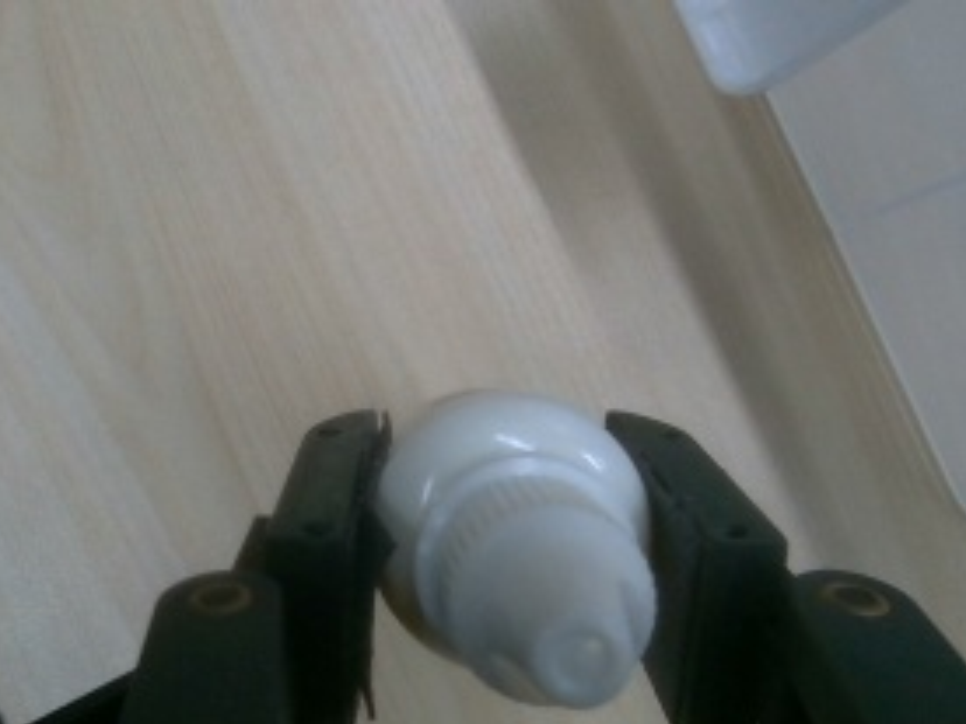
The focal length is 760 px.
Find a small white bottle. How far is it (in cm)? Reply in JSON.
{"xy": [509, 484], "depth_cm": 7.8}
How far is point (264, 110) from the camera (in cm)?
16.6
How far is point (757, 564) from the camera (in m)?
0.073
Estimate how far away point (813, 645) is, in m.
0.063
